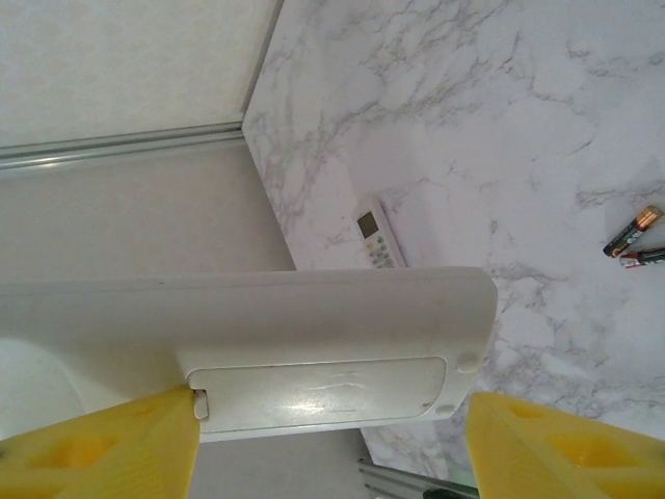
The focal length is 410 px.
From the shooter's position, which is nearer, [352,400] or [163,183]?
[352,400]

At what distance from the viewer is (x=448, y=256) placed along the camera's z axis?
439 millimetres

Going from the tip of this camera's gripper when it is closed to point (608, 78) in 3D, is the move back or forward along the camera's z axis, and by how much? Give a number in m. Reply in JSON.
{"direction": "forward", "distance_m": 0.176}

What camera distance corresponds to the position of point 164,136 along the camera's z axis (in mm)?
815

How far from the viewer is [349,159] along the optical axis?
0.548 m

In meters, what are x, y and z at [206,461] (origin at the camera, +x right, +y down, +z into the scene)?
(-0.211, 0.348, 0.678)

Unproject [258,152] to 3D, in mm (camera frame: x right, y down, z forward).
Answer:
(-146, -198, 806)

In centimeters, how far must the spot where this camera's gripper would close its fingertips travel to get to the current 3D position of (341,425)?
1.8

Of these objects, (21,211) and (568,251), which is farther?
(21,211)

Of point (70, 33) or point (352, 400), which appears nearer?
point (352, 400)

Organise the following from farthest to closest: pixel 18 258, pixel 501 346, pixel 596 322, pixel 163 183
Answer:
pixel 163 183, pixel 18 258, pixel 501 346, pixel 596 322

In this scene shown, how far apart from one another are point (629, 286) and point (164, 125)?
31.10 inches

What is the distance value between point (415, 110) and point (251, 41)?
387 millimetres

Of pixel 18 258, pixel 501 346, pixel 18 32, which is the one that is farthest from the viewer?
pixel 18 258

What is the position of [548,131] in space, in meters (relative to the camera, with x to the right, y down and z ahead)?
(0.166, -0.093, 0.312)

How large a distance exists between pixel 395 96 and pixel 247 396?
414 millimetres

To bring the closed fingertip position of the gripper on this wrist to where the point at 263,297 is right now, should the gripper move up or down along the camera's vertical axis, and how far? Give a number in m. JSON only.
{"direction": "up", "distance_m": 0.026}

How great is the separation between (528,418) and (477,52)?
0.348 meters

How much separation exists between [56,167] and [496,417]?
861 millimetres

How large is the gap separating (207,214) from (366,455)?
566 millimetres

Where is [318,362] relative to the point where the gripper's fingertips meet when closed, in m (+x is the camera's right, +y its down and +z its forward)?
(-0.004, -0.011, -0.001)

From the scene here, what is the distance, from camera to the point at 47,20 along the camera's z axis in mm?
498

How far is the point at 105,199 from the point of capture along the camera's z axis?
754 mm

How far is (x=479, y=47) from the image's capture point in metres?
0.343

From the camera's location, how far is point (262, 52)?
695 mm

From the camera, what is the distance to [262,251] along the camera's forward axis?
2.775 feet

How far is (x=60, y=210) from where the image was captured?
2.349 feet
